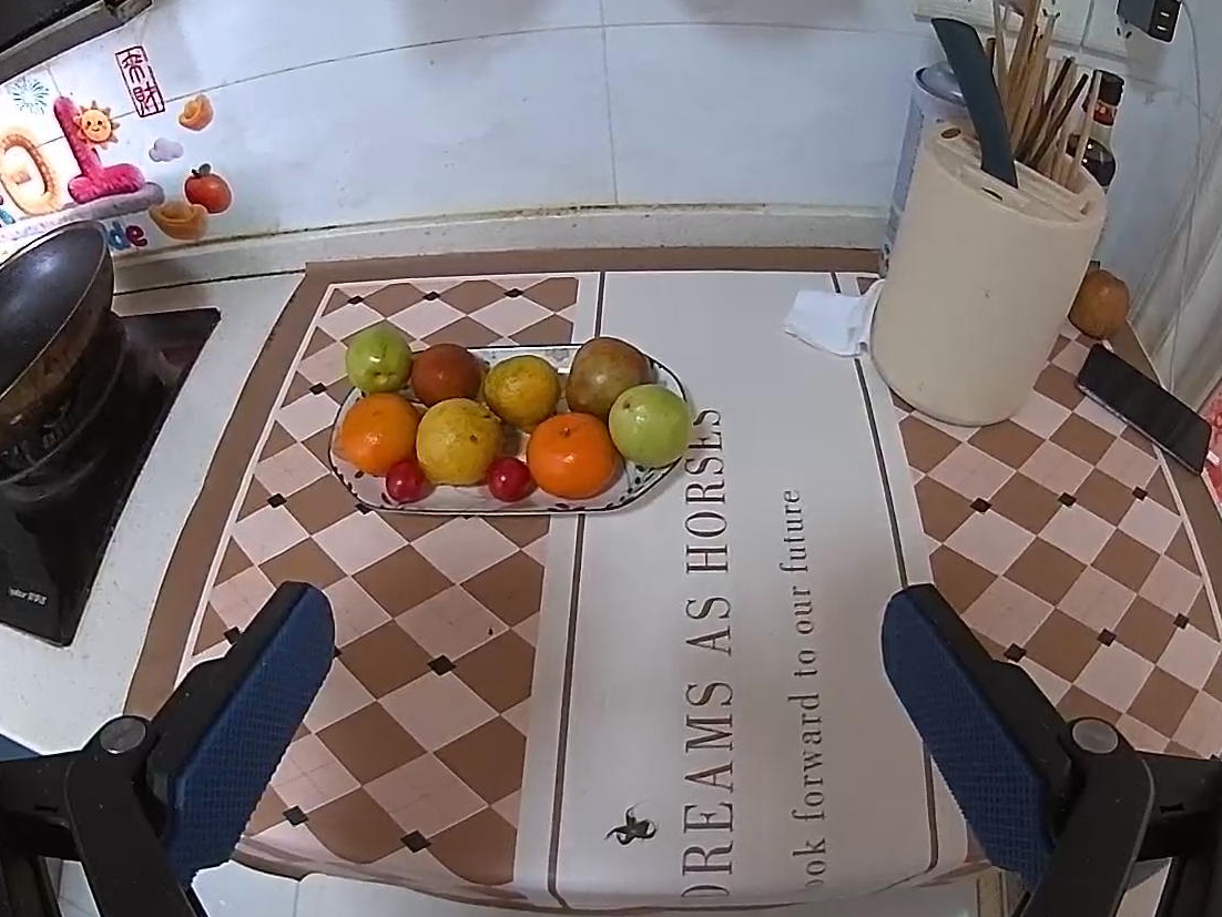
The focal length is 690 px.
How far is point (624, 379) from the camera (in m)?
0.49
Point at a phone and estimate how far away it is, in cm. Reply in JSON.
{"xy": [1111, 379], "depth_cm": 51.8}
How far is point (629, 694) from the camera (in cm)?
39.9
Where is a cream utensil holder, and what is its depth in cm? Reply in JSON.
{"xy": [983, 279], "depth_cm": 41.6}
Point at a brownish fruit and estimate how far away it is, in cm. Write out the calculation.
Position in the image: (446, 369)
Edges: (410, 380), (480, 366)
Apparent span = √((480 - 410)² + (380 - 366)²) = 71 px
Actual span ≈ 5.5 cm
Depth = focal length · actual span / apparent span = 690 · 5.5 / 71 = 53.5 cm
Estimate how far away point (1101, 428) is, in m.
0.49
